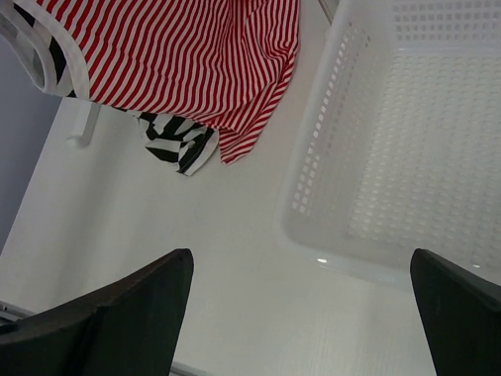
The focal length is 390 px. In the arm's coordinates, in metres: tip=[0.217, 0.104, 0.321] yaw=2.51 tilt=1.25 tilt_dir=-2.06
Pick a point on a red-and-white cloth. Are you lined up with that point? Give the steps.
Red-and-white cloth: pixel (189, 41)
Spot straight below the gripper: (417, 315)
Gap right in the image ~ -0.225 m
Gap up in the image ~ 0.332 m
Image right, in the arm's axes = (cos(yaw), sin(yaw)) = (cos(2.51), sin(2.51)) = (-0.807, 0.590)
Image up, in the arm's axes = (-sin(yaw), cos(yaw)) = (-0.590, -0.807)
Move = gap right * image right + gap up * image up = -0.225 * (-0.807, 0.590) + 0.332 * (-0.590, -0.807) = (-0.014, -0.401) m
New position = tip + move = (0.217, 0.104) + (-0.014, -0.401) = (0.203, -0.297) m
Distance to move = sqrt((-0.014)**2 + (-0.401)**2) = 0.401 m
Lined up (within 0.02 m)? 0.401 >= 0.02, so no
